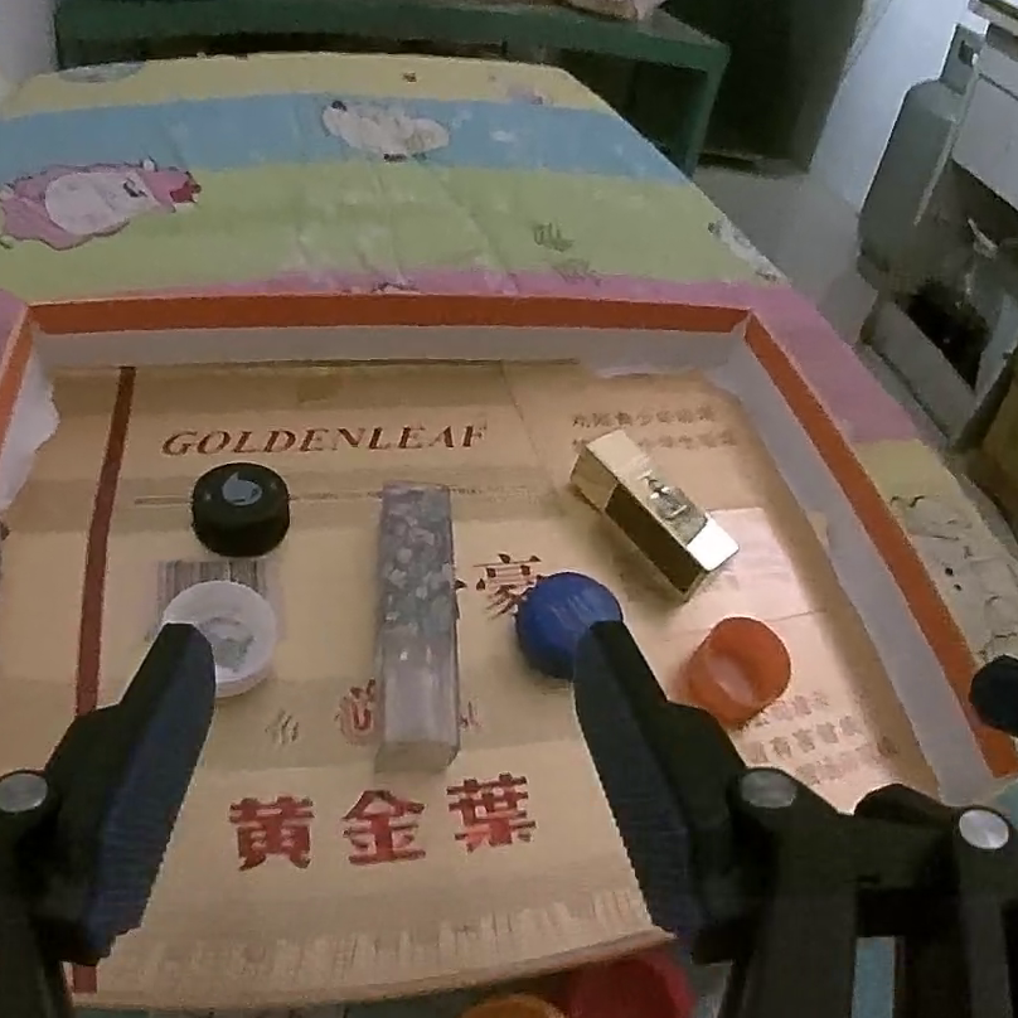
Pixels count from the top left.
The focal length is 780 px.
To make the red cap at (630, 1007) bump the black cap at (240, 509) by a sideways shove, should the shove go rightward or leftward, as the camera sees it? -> Leftward
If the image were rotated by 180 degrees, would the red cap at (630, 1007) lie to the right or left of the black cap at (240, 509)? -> Left
